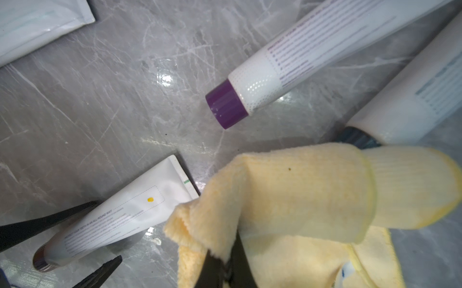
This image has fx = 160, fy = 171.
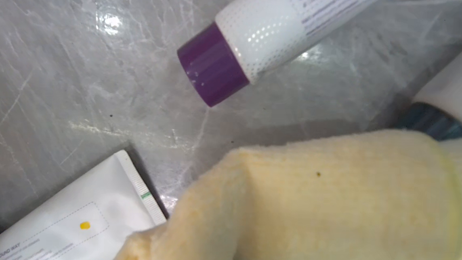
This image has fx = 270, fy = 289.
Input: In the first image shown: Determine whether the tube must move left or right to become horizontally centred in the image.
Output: Right.
